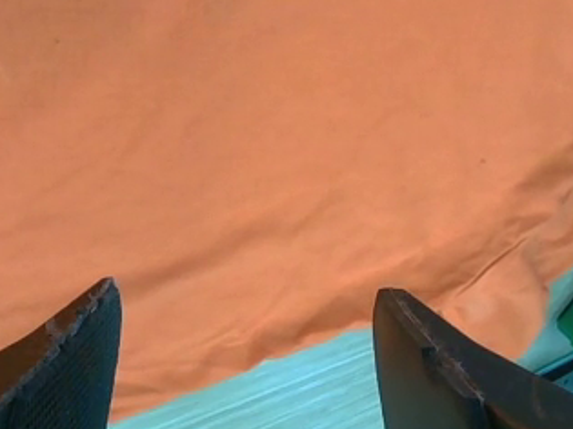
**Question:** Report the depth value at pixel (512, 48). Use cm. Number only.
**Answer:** 32.2

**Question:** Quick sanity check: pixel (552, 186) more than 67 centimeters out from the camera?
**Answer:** no

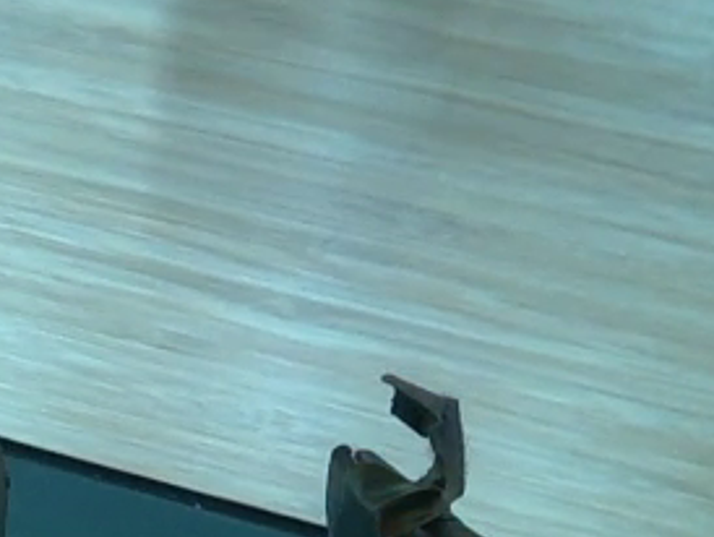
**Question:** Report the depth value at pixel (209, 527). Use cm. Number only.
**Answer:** 25.8

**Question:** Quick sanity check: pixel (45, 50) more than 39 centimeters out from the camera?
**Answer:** no

